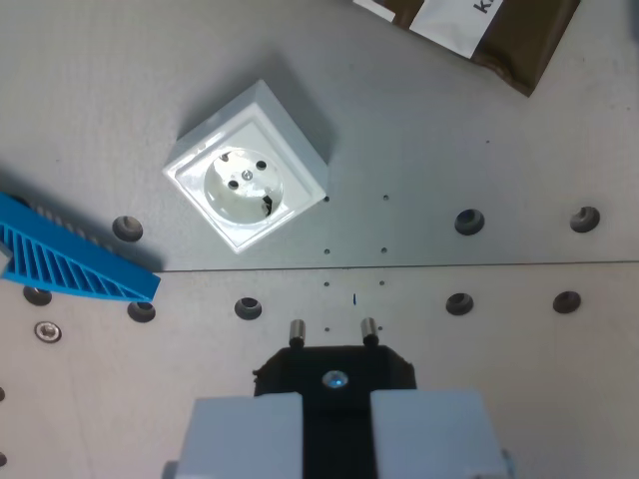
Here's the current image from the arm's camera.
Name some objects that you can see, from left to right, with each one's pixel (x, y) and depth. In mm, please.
- blue plastic part: [46, 255], 349 mm
- metal screw: [47, 331], 408 mm
- white power socket: [250, 170], 322 mm
- brown snack package: [522, 37], 305 mm

